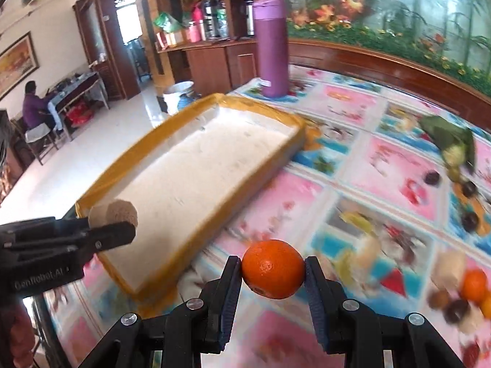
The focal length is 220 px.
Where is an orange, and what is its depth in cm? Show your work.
Position in the image: (272, 267)
Opposite edges: (273, 239), (273, 298)
Size in pixels = 298 − 239 = 59 px
Real size ≈ 3.2 cm
Distance from the camera = focal length × real size / size in pixels = 220 × 3.2 / 59 = 11.9 cm
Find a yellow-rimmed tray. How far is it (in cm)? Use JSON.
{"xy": [199, 167], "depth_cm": 29.7}
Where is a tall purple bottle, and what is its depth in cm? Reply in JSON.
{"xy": [276, 62], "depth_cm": 37.7}
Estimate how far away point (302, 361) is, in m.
0.145
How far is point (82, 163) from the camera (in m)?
1.777
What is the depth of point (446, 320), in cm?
14.4
